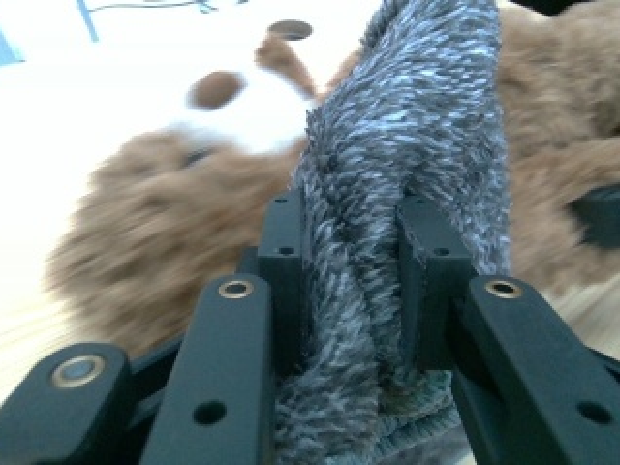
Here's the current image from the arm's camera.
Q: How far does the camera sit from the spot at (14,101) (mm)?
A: 340 millimetres.
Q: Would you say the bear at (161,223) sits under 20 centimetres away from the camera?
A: Yes.
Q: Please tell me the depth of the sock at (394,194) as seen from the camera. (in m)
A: 0.099 metres.
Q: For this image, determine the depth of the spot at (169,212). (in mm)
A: 124 millimetres.
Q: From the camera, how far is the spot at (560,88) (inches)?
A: 6.6 inches.
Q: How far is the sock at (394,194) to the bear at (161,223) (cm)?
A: 6.8 centimetres.
